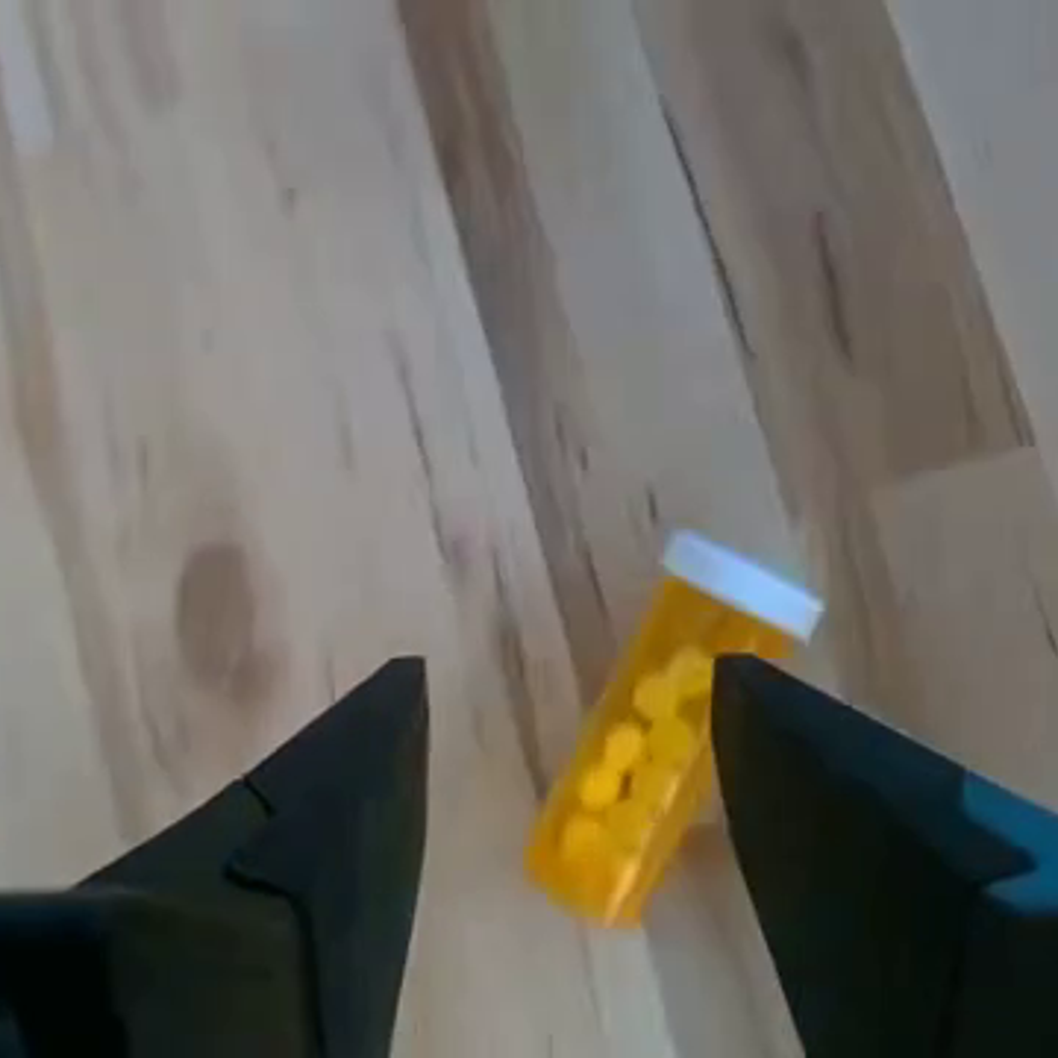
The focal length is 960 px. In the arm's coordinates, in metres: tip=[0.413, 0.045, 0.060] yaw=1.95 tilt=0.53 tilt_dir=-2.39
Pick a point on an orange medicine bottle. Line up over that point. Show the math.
Orange medicine bottle: pixel (668, 733)
Where the gripper would land: (623, 681)
Gap right in the image ~ 0.007 m
Gap up in the image ~ -0.008 m
Image right, in the arm's axes = (cos(yaw), sin(yaw)) = (cos(1.95), sin(1.95)) = (-0.370, 0.929)
Image up, in the arm's axes = (-sin(yaw), cos(yaw)) = (-0.929, -0.370)
Move = gap right * image right + gap up * image up = 0.007 * (-0.370, 0.929) + (-0.008) * (-0.929, -0.370) = (0.005, 0.009) m
Goal = tip + move = (0.413, 0.045) + (0.005, 0.009) = (0.418, 0.054) m
Length of the move = sqrt(0.005**2 + 0.009**2) = 0.010 m
Lined up before the move (within 0.02 m)? 0.010 < 0.02, so yes
